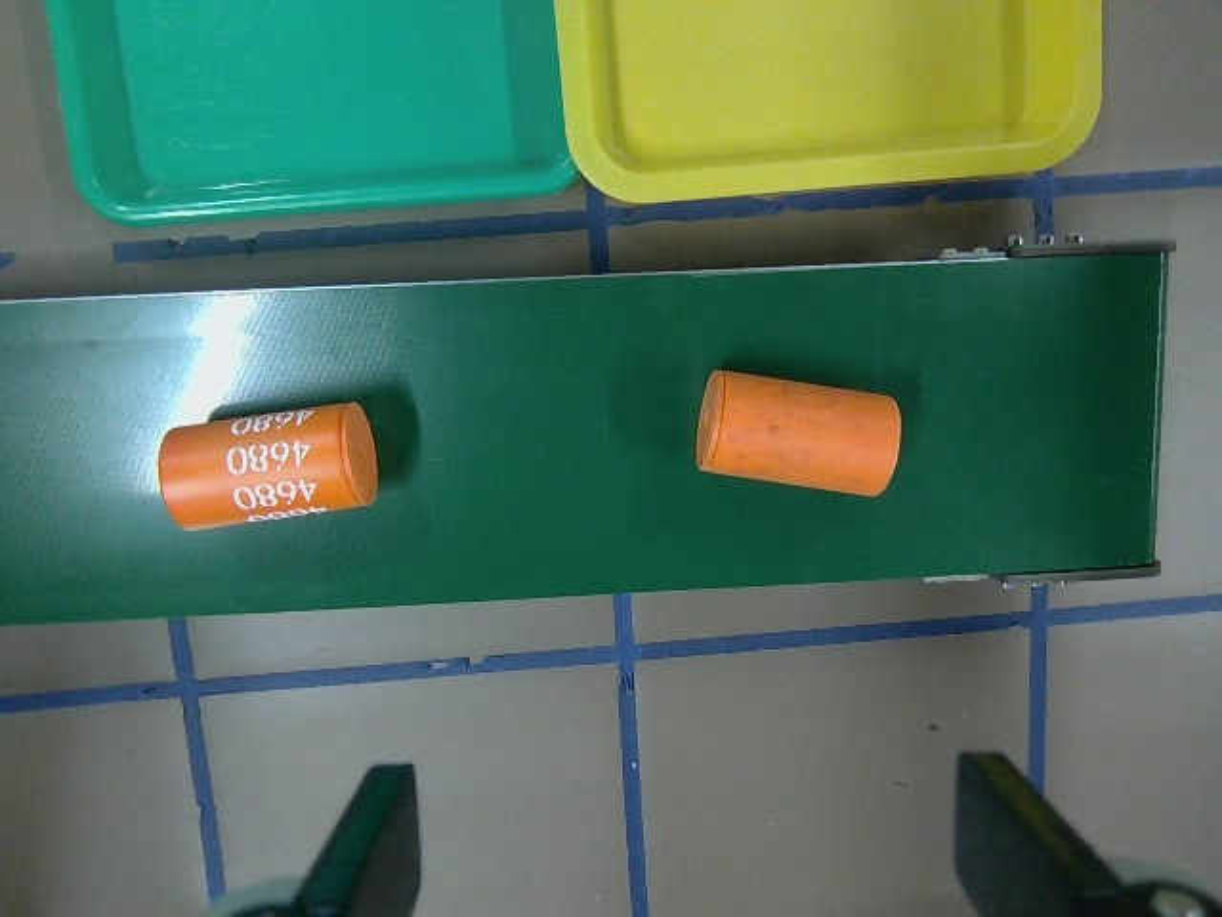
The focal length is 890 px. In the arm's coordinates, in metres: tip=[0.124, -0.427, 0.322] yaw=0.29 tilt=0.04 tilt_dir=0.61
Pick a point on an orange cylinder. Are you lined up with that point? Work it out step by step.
Orange cylinder: pixel (308, 459)
Where the gripper would land: (622, 527)
Gap right in the image ≈ -0.134 m
Gap up in the image ≈ 0.039 m
Image right, in the arm's axes = (cos(yaw), sin(yaw)) = (cos(0.29), sin(0.29)) = (0.958, 0.286)
Image up, in the arm's axes = (-sin(yaw), cos(yaw)) = (-0.286, 0.958)
Move = gap right × image right + gap up × image up = -0.134 × (0.958, 0.286) + 0.039 × (-0.286, 0.958) = (-0.140, -0.001) m
Goal = tip + move = (0.124, -0.427) + (-0.140, -0.001) = (-0.016, -0.428) m
Distance to move = √((-0.140)² + (-0.001)²) = 0.140 m
Lined up (within 0.02 m)? 0.140 ≥ 0.02, so no
